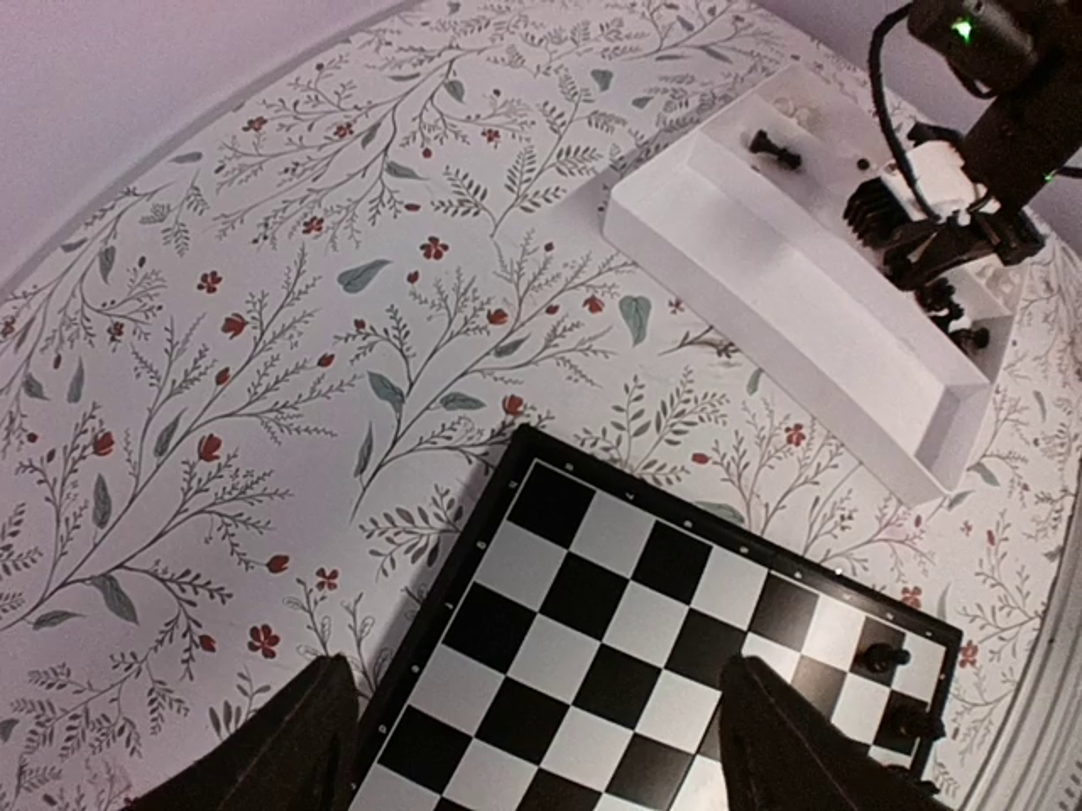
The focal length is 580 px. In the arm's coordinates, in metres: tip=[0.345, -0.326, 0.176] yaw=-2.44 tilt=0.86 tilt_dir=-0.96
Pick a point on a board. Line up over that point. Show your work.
Board: pixel (550, 683)
Where the gripper would land: (502, 658)
Error right in the image ~ 0.021 m
Error up in the image ~ -0.011 m
Image right, in the arm's axes = (cos(yaw), sin(yaw)) = (cos(-2.44), sin(-2.44)) = (-0.764, -0.645)
Image up, in the arm's axes = (-sin(yaw), cos(yaw)) = (0.645, -0.764)
Move = error right * image right + error up * image up = 0.021 * (-0.764, -0.645) + (-0.011) * (0.645, -0.764) = (-0.023, -0.005) m
New position = tip + move = (0.345, -0.326) + (-0.023, -0.005) = (0.322, -0.331) m
Distance to move = sqrt((-0.023)**2 + (-0.005)**2) = 0.024 m
Lined up to begin with (within 0.02 m)? 0.024 >= 0.02, so no
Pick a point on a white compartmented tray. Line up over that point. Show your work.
White compartmented tray: pixel (746, 237)
Where the gripper would land: (502, 658)
Error right in the image ~ 0.156 m
Error up in the image ~ 0.249 m
Image right, in the arm's axes = (cos(yaw), sin(yaw)) = (cos(-2.44), sin(-2.44)) = (-0.764, -0.645)
Image up, in the arm's axes = (-sin(yaw), cos(yaw)) = (0.645, -0.764)
Move = error right * image right + error up * image up = 0.156 * (-0.764, -0.645) + 0.249 * (0.645, -0.764) = (0.041, -0.291) m
New position = tip + move = (0.345, -0.326) + (0.041, -0.291) = (0.386, -0.617) m
Distance to move = sqrt(0.041**2 + (-0.291)**2) = 0.294 m
Lined up to begin with (within 0.02 m)? 0.294 >= 0.02, so no
